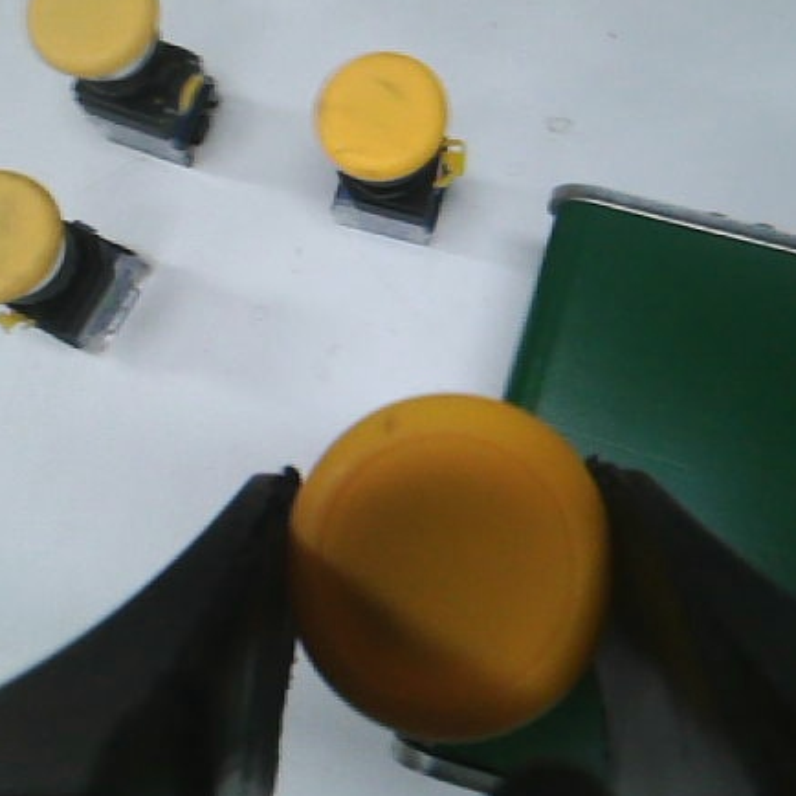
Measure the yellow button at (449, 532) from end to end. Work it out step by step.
Real span: about 3.9 cm
Edges: (449, 395), (449, 740)
Span in pixels = 740 - 395 = 345 px
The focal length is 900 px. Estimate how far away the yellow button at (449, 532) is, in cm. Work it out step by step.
Distance from the camera = focal length * real span / span in pixels = 900 * 3.9 / 345 = 10.2 cm
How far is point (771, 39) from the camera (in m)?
0.336
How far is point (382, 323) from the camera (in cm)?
31.7
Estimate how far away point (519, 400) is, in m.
0.243
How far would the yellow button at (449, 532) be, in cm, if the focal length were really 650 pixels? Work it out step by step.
Distance from the camera = focal length * real span / span in pixels = 650 * 3.9 / 345 = 7.3 cm
